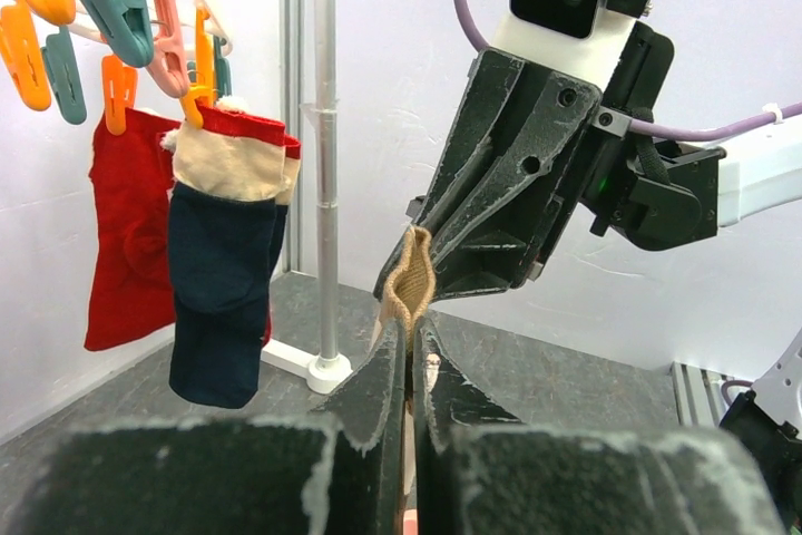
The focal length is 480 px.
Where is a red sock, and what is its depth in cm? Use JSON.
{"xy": [133, 175], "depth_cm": 39.6}
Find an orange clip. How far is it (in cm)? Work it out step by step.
Position in the image: (11, 28)
Endpoints: (4, 62), (40, 52)
Size in pixels = √((40 - 4)² + (62 - 52)²) = 37 px
True size ≈ 2.4 cm
Depth = focal length · true size / size in pixels = 480 · 2.4 / 37 = 31.1 cm
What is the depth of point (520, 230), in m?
0.23
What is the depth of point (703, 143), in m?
0.31
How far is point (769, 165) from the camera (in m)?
0.31
